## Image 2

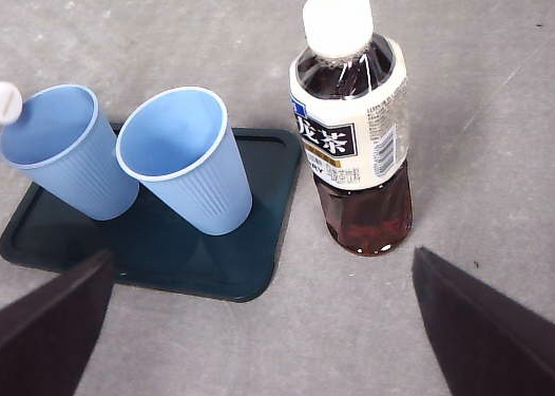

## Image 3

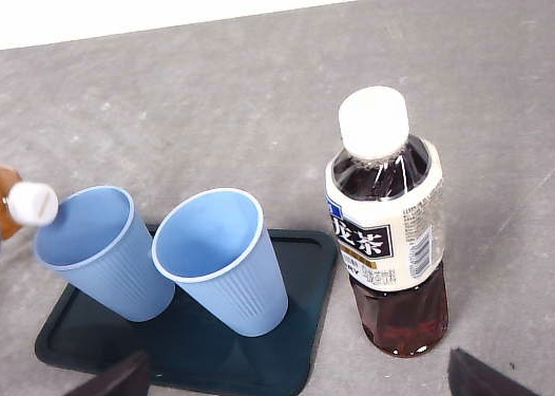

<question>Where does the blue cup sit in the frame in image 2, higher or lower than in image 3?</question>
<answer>Higher</answer>
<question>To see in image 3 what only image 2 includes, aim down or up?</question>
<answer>Down</answer>
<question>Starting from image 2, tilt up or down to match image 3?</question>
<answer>Up</answer>
